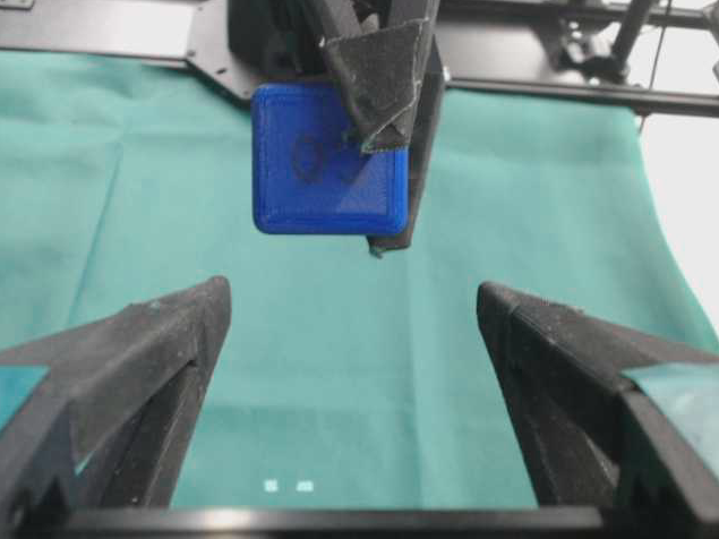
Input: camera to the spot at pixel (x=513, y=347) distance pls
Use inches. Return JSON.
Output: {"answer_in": 5.6}
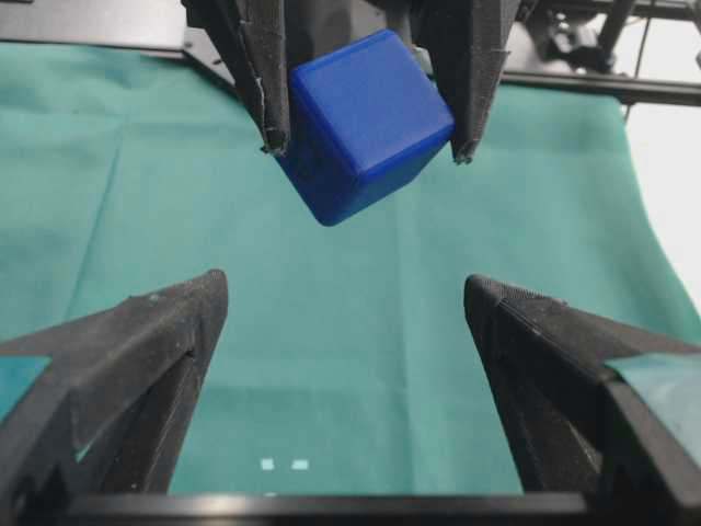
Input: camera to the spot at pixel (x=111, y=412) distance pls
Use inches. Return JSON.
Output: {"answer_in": 3.9}
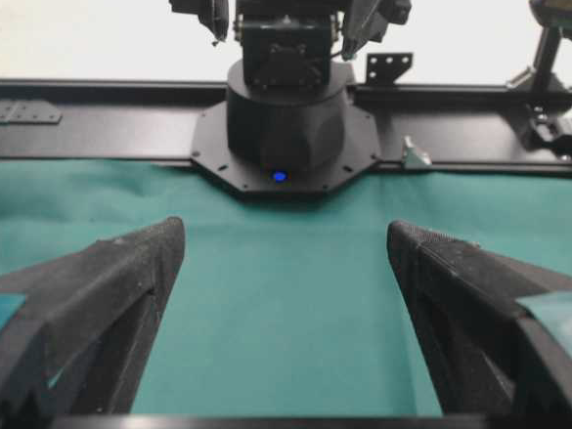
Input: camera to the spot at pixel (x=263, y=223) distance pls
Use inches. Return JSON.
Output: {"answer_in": 23.1}
